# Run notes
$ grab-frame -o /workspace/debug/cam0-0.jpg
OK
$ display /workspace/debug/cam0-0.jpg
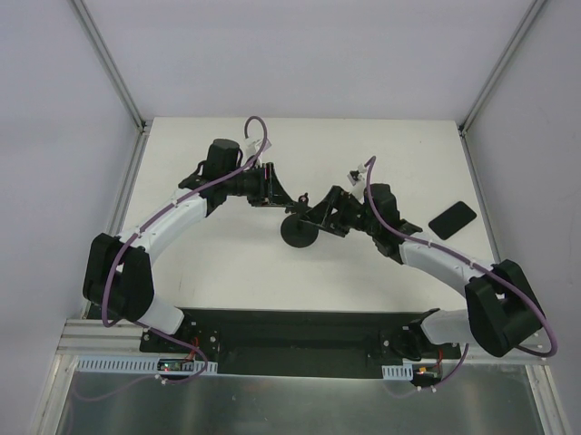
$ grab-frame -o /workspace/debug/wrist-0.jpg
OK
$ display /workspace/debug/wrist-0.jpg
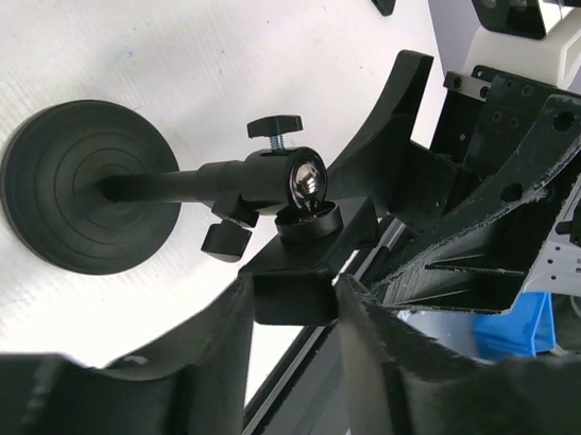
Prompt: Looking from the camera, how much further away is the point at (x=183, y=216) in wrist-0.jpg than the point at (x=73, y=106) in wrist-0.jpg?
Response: approx. 72 millimetres

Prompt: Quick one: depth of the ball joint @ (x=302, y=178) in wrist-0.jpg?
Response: approx. 155 millimetres

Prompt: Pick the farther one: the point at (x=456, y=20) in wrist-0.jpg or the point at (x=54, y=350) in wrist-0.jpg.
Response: the point at (x=456, y=20) in wrist-0.jpg

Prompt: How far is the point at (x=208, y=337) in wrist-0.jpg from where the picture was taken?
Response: approx. 87 millimetres

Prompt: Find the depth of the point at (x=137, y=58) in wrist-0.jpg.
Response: approx. 290 millimetres

